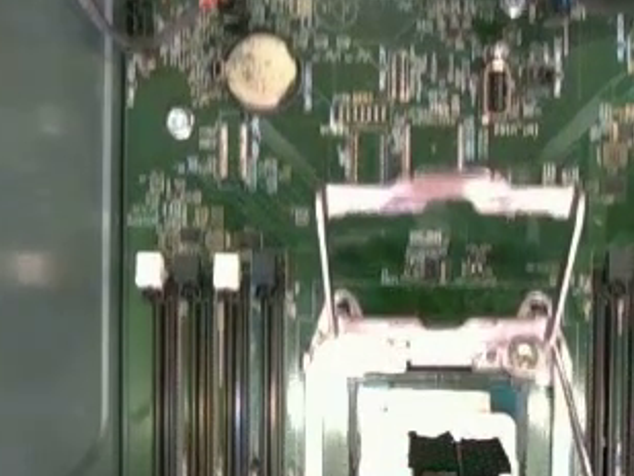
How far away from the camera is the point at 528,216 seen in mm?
228

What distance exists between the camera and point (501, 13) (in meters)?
0.22

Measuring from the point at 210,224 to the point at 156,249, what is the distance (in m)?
0.02

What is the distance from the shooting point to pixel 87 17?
215 millimetres

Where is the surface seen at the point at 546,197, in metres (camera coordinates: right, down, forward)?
(0.065, -0.011, 0.225)

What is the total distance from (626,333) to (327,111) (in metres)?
0.11

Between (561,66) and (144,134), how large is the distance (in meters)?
0.12

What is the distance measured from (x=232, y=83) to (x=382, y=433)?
106 millimetres

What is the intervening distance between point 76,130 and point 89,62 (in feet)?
0.06

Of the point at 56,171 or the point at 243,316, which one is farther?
the point at 243,316

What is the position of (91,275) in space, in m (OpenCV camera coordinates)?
(-0.060, 0.010, 0.228)

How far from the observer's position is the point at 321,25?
23.0cm

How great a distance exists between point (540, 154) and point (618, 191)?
25mm

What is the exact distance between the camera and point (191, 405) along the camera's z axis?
24.2 centimetres

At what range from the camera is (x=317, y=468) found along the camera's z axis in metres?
0.24

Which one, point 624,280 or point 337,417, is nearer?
point 624,280

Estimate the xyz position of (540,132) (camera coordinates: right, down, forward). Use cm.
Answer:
(6.4, -3.0, 22.6)

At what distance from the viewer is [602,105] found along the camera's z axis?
223mm

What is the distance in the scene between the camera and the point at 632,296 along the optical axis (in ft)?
0.72

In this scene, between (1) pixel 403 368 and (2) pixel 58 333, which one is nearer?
(2) pixel 58 333

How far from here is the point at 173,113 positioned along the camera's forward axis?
0.771 ft
